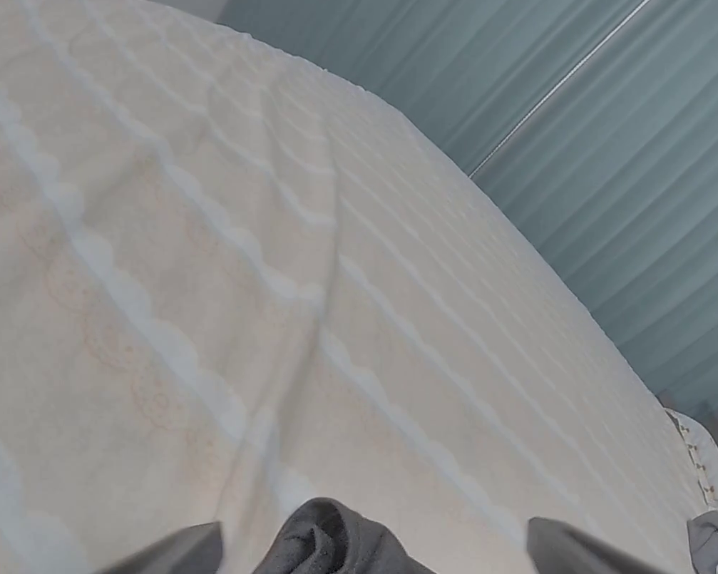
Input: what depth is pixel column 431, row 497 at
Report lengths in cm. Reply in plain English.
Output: The camera sees pixel column 431, row 497 at a depth of 15.9cm.
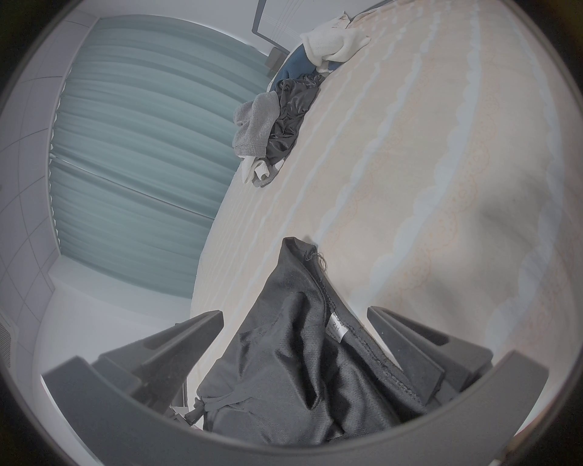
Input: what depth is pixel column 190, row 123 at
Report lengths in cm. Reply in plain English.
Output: The camera sees pixel column 190, row 123 at a depth of 107.2cm.
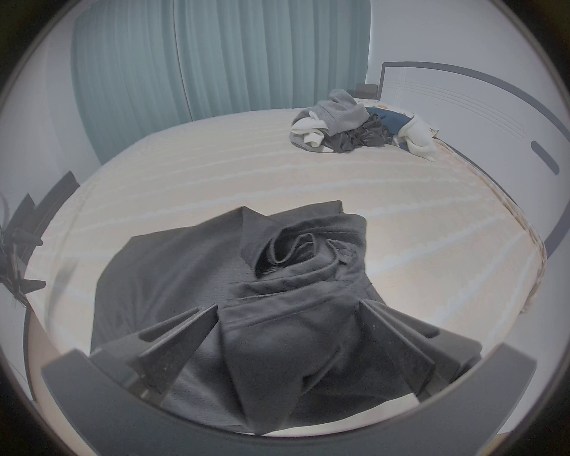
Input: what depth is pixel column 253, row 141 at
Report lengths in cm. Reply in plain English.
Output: The camera sees pixel column 253, row 141 at a depth of 41.5cm.
